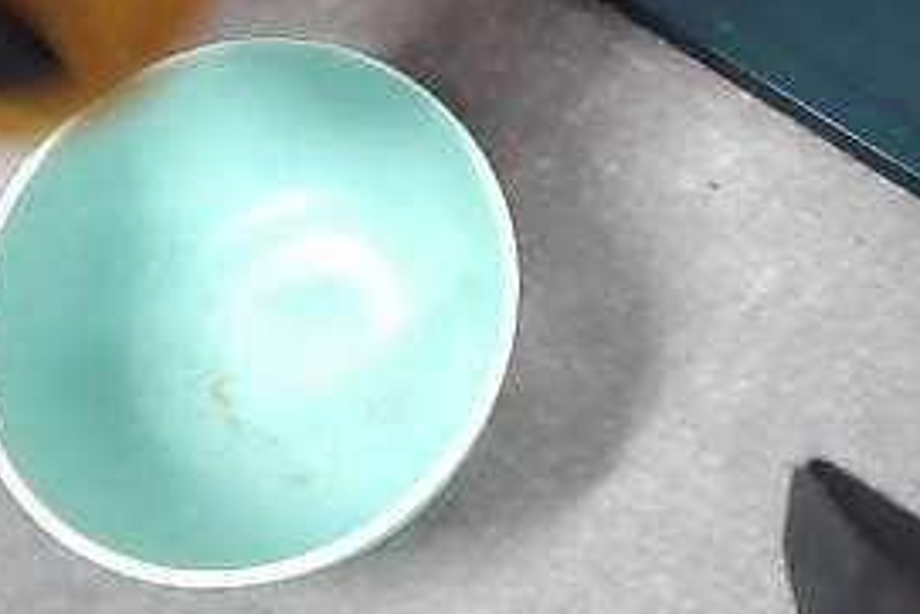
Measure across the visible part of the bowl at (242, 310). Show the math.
Real span ≈ 12.0 cm
Edges: (0, 479), (486, 162)
Span in pixels = √((486 − 0)² + (479 − 162)²) = 580 px
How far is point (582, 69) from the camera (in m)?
0.385
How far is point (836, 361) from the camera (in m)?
0.342
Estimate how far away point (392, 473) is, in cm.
34.4
